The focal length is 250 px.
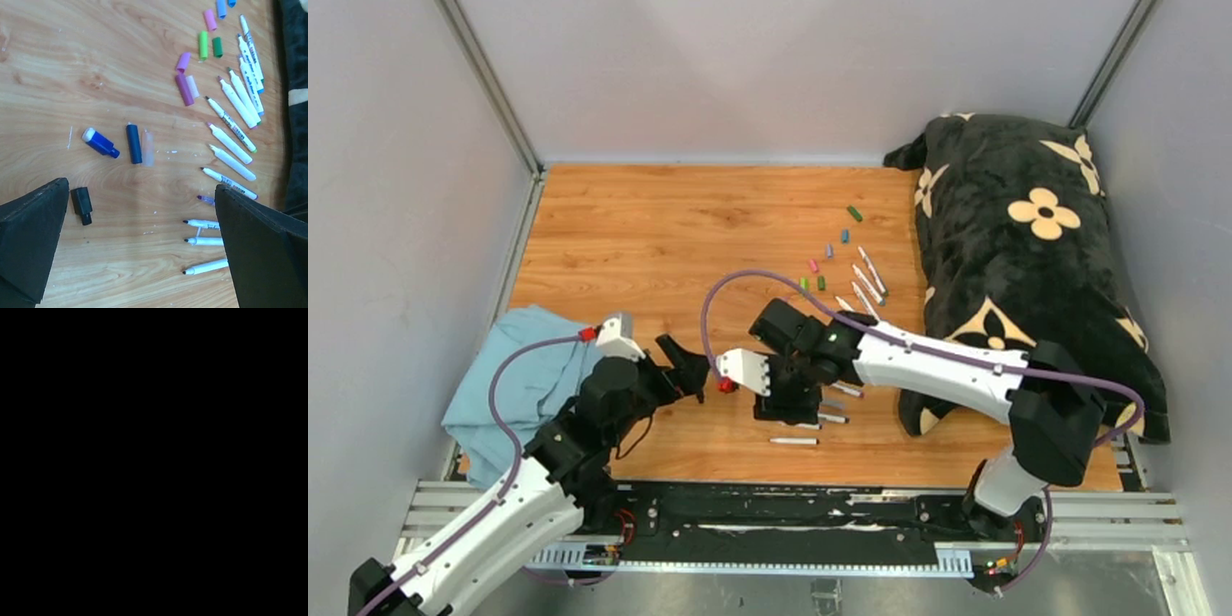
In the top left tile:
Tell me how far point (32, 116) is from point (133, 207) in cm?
13.3

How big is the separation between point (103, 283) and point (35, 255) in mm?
149

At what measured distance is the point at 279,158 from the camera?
48.3 centimetres

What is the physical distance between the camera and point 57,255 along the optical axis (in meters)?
0.208

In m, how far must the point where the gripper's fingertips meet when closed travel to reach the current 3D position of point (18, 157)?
0.117

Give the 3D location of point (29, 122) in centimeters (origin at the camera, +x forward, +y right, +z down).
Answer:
(21.0, -10.7, -2.7)

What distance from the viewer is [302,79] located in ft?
1.613

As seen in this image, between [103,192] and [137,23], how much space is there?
0.209 metres

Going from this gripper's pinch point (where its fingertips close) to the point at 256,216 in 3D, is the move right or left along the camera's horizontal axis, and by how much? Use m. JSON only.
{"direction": "right", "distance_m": 0.047}

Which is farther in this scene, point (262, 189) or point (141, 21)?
point (262, 189)

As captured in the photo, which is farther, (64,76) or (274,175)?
(274,175)

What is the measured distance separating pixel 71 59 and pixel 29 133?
3.42 inches

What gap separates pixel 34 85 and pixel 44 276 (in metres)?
0.166

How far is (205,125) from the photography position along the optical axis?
35.8 cm

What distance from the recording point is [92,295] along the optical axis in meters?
0.222

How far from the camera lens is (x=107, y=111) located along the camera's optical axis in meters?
0.261

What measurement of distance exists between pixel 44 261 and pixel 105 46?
230mm

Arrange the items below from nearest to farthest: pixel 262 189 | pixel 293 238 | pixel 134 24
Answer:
1. pixel 293 238
2. pixel 134 24
3. pixel 262 189

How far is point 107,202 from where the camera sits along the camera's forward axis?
0.803 ft

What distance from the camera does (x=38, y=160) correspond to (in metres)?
0.210

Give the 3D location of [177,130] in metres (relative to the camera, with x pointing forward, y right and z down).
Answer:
(0.322, 0.030, -0.030)

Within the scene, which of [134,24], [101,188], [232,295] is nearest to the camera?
[101,188]

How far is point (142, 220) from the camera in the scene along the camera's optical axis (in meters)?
0.268

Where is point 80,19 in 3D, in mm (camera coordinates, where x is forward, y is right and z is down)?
(257, -76, -140)

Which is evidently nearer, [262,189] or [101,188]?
[101,188]

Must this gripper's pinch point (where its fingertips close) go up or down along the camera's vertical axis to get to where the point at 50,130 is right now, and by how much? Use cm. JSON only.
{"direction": "up", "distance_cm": 4.1}

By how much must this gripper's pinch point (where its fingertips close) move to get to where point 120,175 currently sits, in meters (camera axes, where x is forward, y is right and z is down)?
(0.110, -0.027, 0.002)
